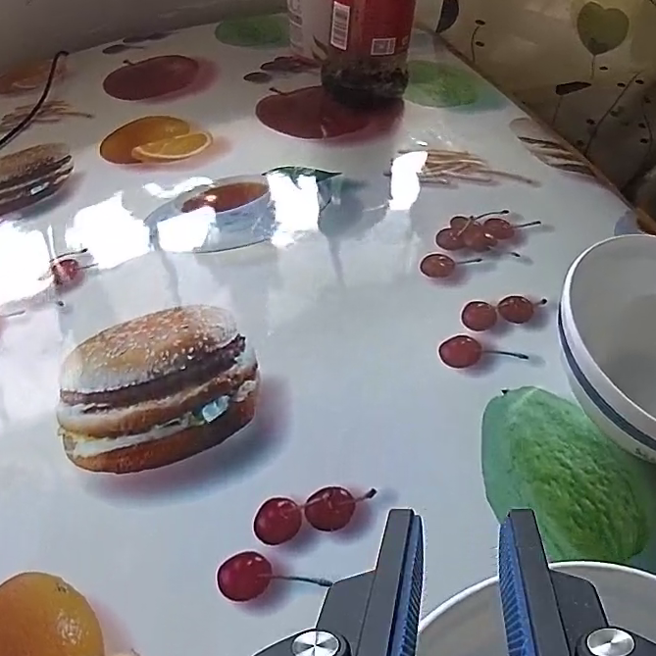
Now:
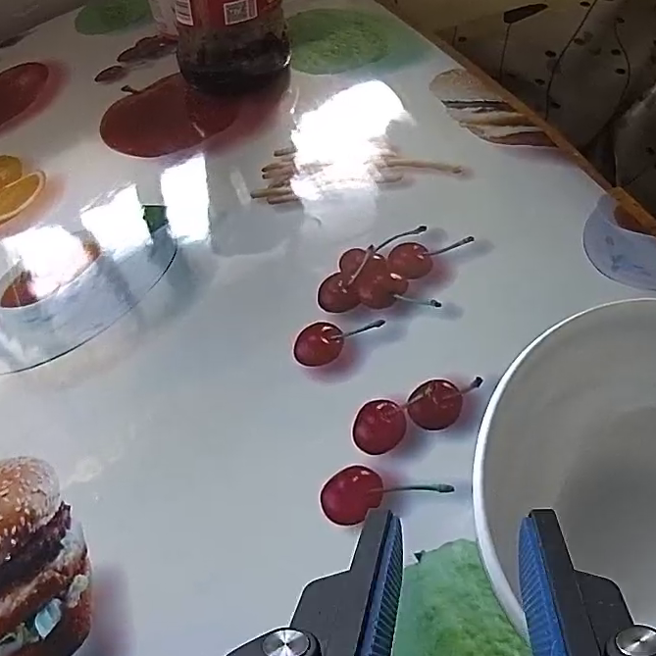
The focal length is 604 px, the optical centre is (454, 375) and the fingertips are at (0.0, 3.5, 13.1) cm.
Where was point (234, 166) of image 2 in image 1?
[368, 154]
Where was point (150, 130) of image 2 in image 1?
[299, 121]
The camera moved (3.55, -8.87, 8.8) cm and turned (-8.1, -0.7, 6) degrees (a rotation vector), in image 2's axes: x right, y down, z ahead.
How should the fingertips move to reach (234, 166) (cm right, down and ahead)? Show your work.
Same point in image 1: (368, 154)
Lens distortion: too large to triangulate
Depth ≈ 25.7 cm
Right of the camera ≈ -10.3 cm
Down from the camera ≈ -9.8 cm
From the fingertips = (right, down, depth) - fingertips = (-10.3, -9.8, 25.7) - (0.0, 3.5, 13.1) = (-10.3, -13.3, 12.6) cm
Between the fingers? no
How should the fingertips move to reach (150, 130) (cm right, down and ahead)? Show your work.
Same point in image 1: (299, 121)
Lens distortion: too large to triangulate
Depth ≈ 26.7 cm
Right of the camera ≈ -15.9 cm
Down from the camera ≈ -12.8 cm
From the fingertips = (right, down, depth) - fingertips = (-15.9, -12.8, 26.7) - (0.0, 3.5, 13.1) = (-15.9, -16.3, 13.6) cm
Between the fingers? no
